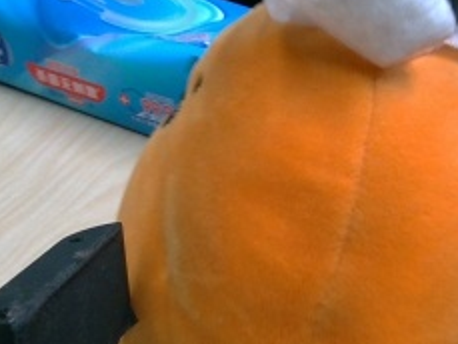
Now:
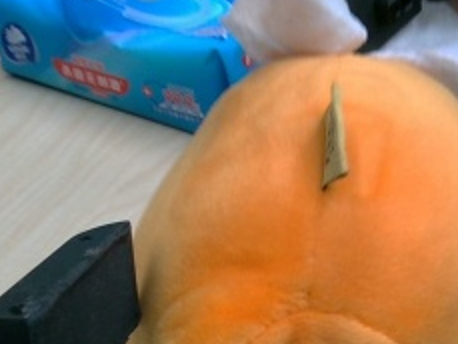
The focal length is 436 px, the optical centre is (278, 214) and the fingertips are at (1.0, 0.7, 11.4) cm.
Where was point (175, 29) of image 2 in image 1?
[155, 34]
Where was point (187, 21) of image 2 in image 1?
[169, 26]
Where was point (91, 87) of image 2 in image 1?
[66, 93]
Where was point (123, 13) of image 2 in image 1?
[101, 16]
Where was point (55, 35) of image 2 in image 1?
[28, 37]
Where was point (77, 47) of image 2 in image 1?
[51, 50]
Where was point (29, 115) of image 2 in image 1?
[0, 120]
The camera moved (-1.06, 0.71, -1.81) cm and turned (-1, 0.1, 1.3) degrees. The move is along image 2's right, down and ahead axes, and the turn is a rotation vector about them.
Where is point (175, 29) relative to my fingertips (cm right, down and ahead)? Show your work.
In image 1: (155, 34)
Lens distortion: small
Corrected for the turn = (155, 34) rotated by (1, -0.1, -1.3) degrees = (149, 28)
Parallax in x = 149 - 175 = -26 px
Pixels from centre = 149 - 278 = -129 px
Depth = (focal length * move right - pixels from centre * move ahead) / parallax = (436 * (-1.06) - (-129) * (-1.81)) / (-26) = (-462.16 - 233.49) / (-26) = -695.65 / (-26) = 26.8 cm
Right of the camera = (x - centre x) * depth / focal length = (175 - 278) * 26.8 / 436 = -6.3 cm
Down from the camera = (y - centre y) * depth / focal length = (29 - 214) * 26.8 / 436 = -11.4 cm
Offset = (right, down, depth) - fingertips = (-6.3, -11.4, 26.8) - (1.0, 0.7, 11.4) = (-7.3, -12.1, 15.4) cm
Between the fingers? no
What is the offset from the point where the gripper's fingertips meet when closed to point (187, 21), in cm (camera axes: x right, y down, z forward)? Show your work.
In image 1: (169, 26)
Lens distortion: small
Corrected for the turn = (169, 26) rotated by (1, -0.1, -1.3) degrees = (163, 19)
Parallax in x = 163 - 187 = -24 px
Pixels from centre = 163 - 278 = -115 px
Depth = (focal length * move right - pixels from centre * move ahead) / parallax = (436 * (-1.06) - (-115) * (-1.81)) / (-24) = (-462.16 - 208.15) / (-24) = -670.31 / (-24) = 27.9 cm
Right of the camera ~ -5.9 cm
Down from the camera ~ -12.5 cm
Offset = (right, down, depth) - fingertips = (-5.9, -12.5, 27.9) - (1.0, 0.7, 11.4) = (-6.9, -13.2, 16.5) cm
Between the fingers? no
